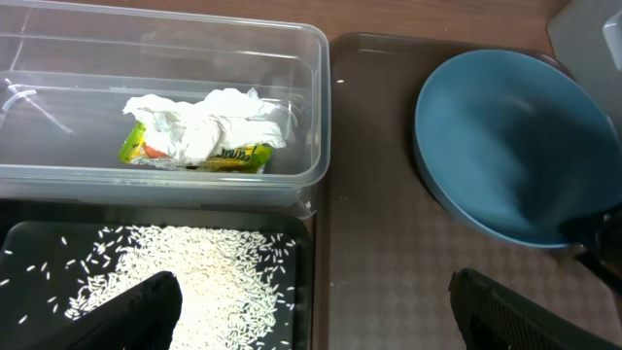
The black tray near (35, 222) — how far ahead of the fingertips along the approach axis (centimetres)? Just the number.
15.2
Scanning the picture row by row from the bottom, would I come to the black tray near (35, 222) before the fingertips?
no
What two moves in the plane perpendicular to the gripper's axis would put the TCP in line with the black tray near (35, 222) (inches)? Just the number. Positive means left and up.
[+9.4, -3.3]
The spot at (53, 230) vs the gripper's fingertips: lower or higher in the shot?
higher
